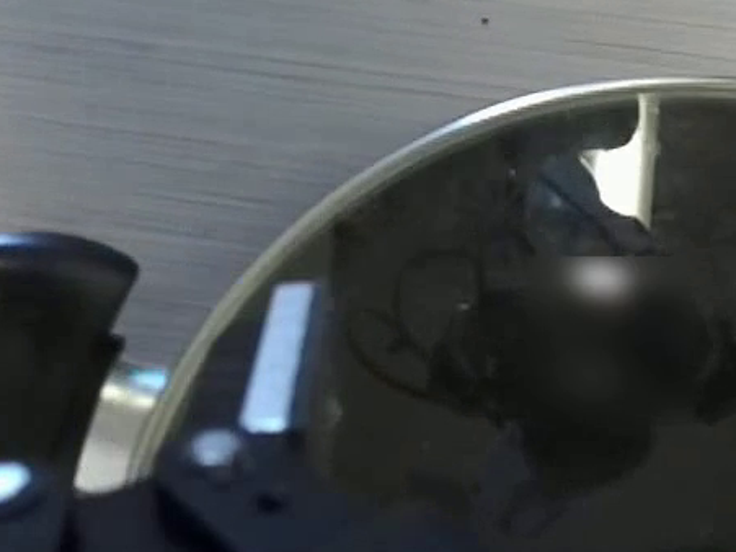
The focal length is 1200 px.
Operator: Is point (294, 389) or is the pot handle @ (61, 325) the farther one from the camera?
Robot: The pot handle @ (61, 325).
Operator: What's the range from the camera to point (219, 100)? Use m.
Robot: 0.367 m.
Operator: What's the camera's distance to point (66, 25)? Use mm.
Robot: 366 mm.
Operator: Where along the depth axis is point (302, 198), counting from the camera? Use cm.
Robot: 37.0 cm.
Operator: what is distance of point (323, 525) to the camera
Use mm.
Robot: 104 mm.
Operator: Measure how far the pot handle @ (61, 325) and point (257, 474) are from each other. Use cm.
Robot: 17.2 cm.
